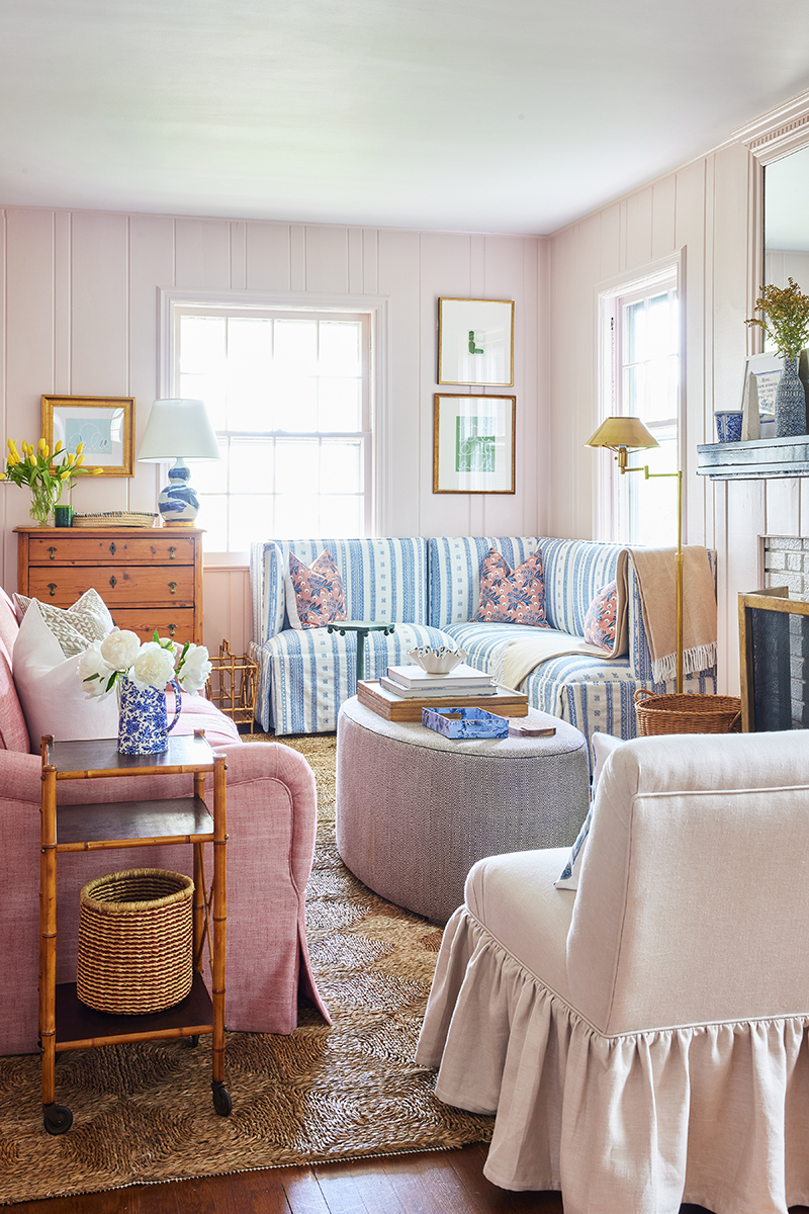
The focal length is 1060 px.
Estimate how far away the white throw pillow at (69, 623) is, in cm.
289.8
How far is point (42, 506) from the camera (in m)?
5.520
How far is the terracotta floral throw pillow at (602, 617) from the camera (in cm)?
487.9
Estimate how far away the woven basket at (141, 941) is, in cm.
202.1
